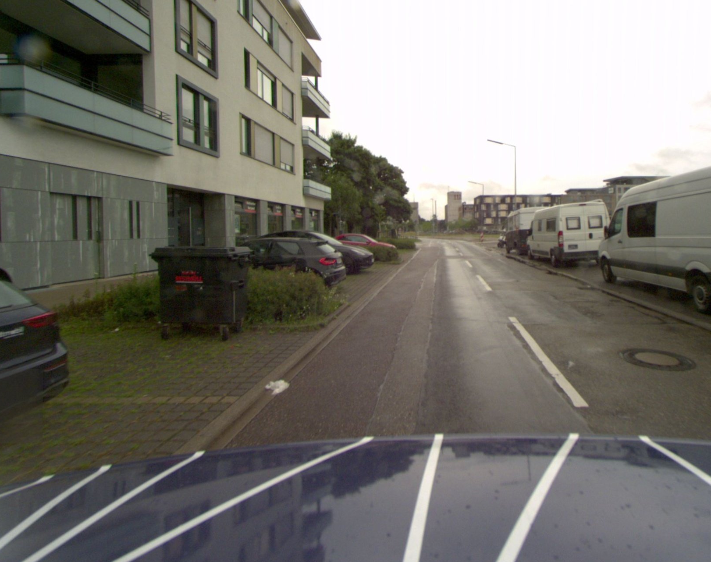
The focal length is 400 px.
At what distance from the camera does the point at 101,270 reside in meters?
13.6

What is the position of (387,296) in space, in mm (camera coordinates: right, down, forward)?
(934, 406, 10714)

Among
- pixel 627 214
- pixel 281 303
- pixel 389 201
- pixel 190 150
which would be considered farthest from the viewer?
pixel 389 201

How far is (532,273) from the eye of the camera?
1409 centimetres

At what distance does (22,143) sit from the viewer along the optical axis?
11069 mm

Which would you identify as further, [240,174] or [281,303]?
[240,174]

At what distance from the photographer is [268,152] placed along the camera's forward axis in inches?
952

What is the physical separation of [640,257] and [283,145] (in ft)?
74.7

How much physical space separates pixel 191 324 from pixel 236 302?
25.7 inches

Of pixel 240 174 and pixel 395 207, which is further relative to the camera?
pixel 395 207

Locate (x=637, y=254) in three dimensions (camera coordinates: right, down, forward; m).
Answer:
(6.45, -0.55, 8.03)

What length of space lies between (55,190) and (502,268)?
14.1 meters

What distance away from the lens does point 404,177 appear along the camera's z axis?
6353 centimetres

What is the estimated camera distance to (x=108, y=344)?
7.08m

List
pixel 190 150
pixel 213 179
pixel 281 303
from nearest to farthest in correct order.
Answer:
1. pixel 281 303
2. pixel 190 150
3. pixel 213 179

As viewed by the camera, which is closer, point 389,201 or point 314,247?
point 314,247

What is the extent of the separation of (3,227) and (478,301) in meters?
10.9

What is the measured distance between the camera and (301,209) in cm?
2976

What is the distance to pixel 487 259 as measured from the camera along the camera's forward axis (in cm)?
2000

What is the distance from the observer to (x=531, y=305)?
26.6 feet

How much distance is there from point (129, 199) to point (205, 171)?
439 cm

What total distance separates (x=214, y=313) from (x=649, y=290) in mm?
9688

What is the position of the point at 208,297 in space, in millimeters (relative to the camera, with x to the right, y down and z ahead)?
(-1980, 195, 6286)
